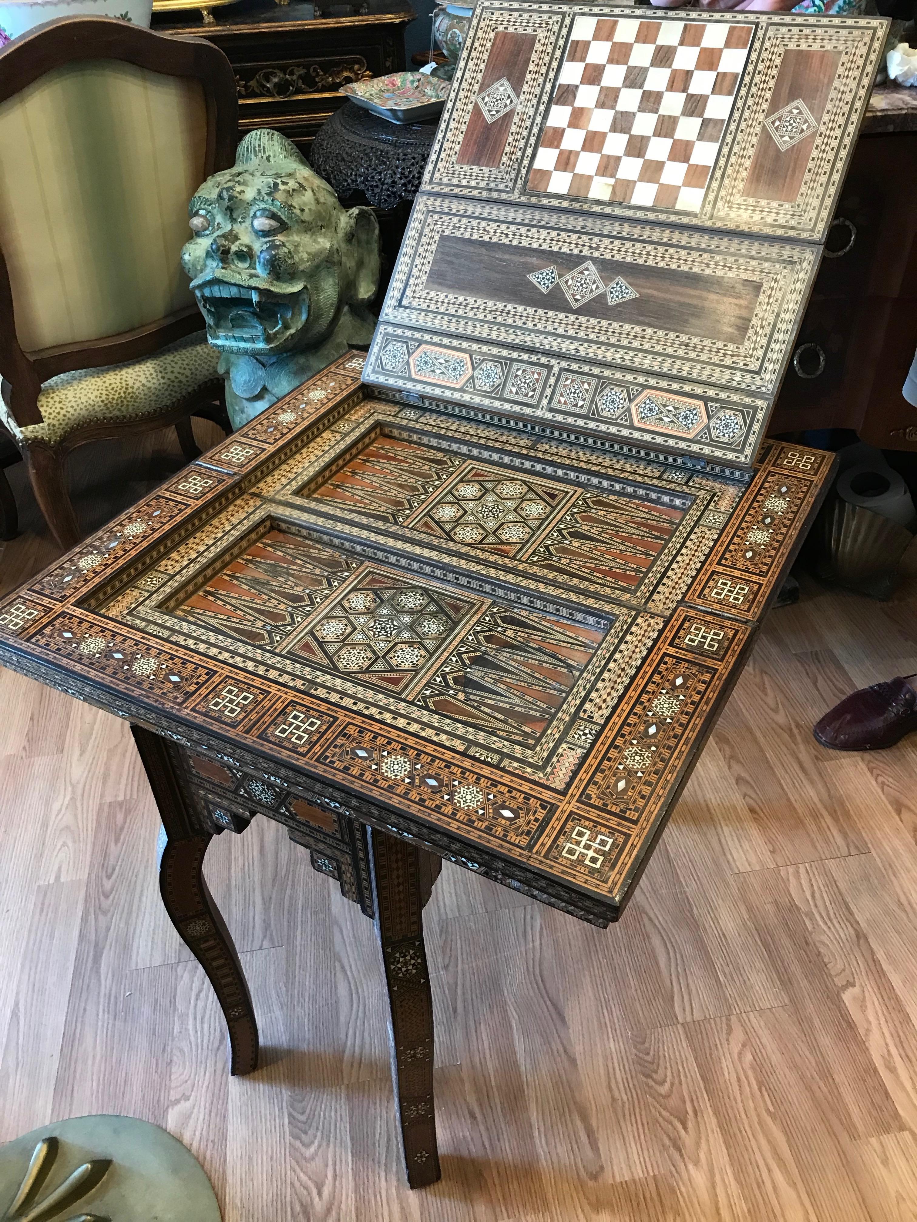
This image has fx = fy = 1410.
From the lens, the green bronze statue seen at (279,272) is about 234 cm away.
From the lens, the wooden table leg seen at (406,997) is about 191 cm away.
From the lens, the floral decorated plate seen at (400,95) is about 300 cm away.
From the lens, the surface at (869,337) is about 279 cm away.
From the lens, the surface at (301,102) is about 345 cm away.
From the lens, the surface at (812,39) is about 204 cm away.
